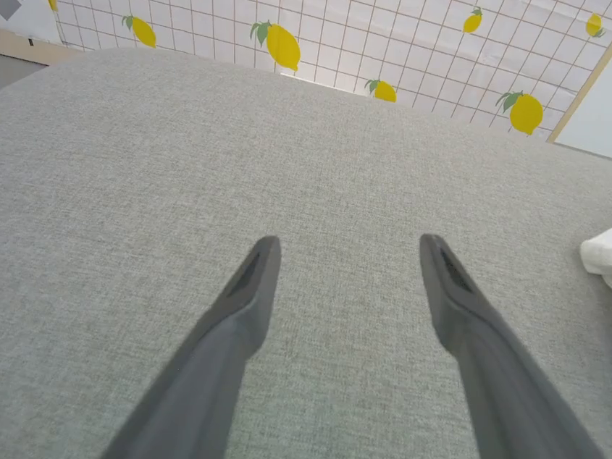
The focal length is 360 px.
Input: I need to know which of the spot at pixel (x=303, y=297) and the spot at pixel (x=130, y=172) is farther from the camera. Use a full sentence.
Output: Comparing the spot at pixel (x=130, y=172) and the spot at pixel (x=303, y=297), the more distant object is the spot at pixel (x=130, y=172).
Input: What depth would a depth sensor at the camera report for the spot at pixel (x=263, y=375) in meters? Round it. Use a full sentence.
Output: As far as I can tell, the spot at pixel (x=263, y=375) is 0.14 m from the camera.
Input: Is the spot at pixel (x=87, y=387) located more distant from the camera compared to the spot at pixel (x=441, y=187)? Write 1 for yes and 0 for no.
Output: 0
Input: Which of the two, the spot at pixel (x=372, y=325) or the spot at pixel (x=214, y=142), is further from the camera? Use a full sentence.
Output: Of the spot at pixel (x=372, y=325) and the spot at pixel (x=214, y=142), the one farther from the camera is the spot at pixel (x=214, y=142).
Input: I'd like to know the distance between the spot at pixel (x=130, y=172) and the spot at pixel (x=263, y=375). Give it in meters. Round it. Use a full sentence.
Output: The straight-line distance between the spot at pixel (x=130, y=172) and the spot at pixel (x=263, y=375) is 0.15 m.
